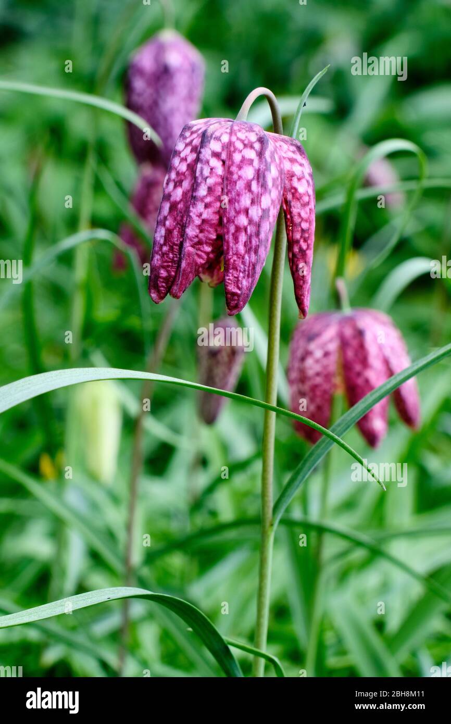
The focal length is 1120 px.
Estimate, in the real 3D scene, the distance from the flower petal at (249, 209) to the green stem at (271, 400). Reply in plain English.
That's roughly 0.046 meters.
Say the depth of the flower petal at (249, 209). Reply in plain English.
Somewhere near 0.231 meters.
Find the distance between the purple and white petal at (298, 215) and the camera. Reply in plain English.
I'd say 0.240 meters.
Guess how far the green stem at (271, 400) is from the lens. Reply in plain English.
I'd estimate 0.253 meters.
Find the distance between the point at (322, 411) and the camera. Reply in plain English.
0.332 meters from the camera.
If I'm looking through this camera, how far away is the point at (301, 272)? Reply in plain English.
Estimated at 0.240 meters.
